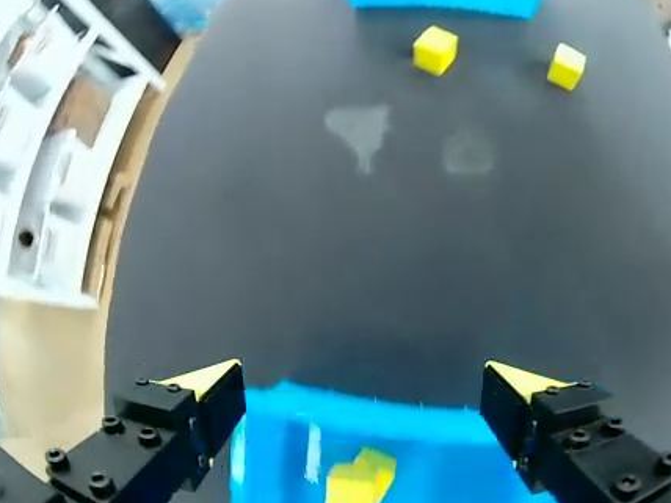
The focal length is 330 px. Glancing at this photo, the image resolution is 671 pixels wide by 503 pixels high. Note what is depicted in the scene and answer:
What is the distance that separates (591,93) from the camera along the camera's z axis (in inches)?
9.29

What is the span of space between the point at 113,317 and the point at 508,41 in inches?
20.93

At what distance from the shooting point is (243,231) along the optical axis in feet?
0.94

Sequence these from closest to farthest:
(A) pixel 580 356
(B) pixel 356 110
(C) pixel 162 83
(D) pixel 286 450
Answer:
(A) pixel 580 356 → (D) pixel 286 450 → (B) pixel 356 110 → (C) pixel 162 83

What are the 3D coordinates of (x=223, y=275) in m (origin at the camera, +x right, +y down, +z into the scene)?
(-0.100, 0.021, 0.283)

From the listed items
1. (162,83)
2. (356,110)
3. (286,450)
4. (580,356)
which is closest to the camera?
(580,356)

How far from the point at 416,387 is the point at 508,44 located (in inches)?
13.83

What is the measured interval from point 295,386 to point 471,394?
13.6 centimetres

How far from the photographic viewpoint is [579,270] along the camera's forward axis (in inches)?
8.47

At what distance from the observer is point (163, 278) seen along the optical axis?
29.8 centimetres

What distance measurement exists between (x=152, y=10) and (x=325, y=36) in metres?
1.57

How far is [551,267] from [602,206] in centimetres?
8.2

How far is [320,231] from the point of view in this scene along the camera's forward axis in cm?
27.0

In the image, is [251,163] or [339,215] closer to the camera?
[339,215]

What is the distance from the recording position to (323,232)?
269 mm

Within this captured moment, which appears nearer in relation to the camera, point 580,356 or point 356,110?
point 580,356

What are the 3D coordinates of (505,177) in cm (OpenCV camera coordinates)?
(14.1, -6.2, 24.4)

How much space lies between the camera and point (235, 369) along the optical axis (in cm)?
10.4

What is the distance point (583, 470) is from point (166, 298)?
1.088 feet

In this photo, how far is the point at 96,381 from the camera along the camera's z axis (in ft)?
3.77

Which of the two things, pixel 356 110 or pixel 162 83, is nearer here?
pixel 356 110

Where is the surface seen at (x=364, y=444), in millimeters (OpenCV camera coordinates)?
(20, 152, 228)

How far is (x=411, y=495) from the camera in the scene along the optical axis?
20.9cm
